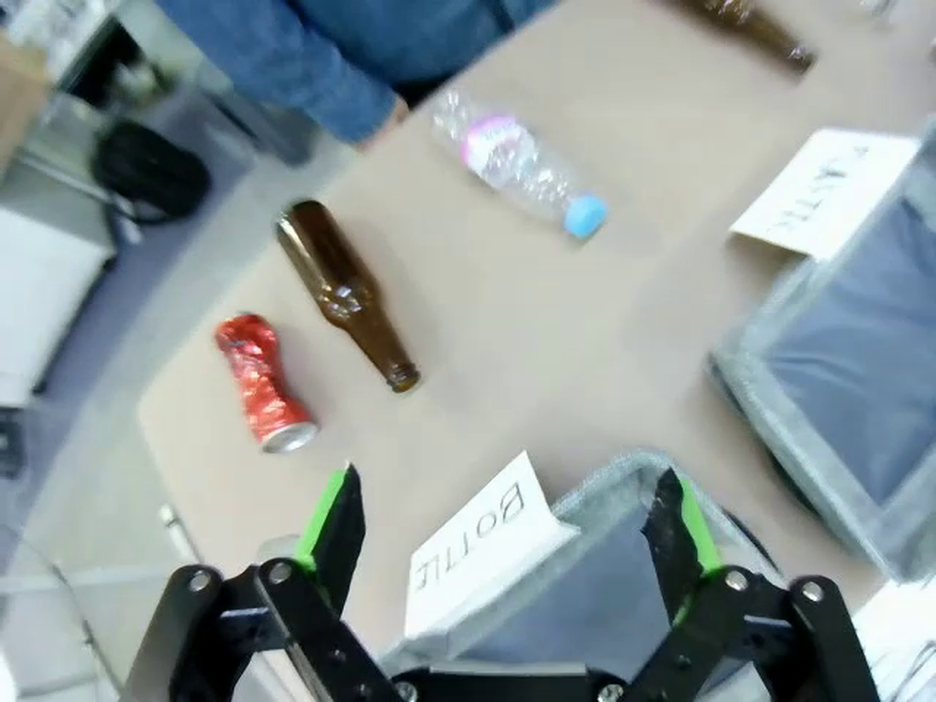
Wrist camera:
Q1. Edge to edge, how wide is the brown bottle seen at (342, 288)? Answer in a sentence.
A1. I'd say 49 millimeters.

Q2. Camera-to-blue cap range? Answer in a sentence.
A2. It's 375 millimeters away.

Q3. Tell me the distance from the camera to the brown bottle seen at (342, 288). Answer in a sentence.
A3. Its depth is about 413 millimeters.

Q4. What distance separates the red can from the camera? Tell me briefly.
A4. Approximately 425 millimeters.

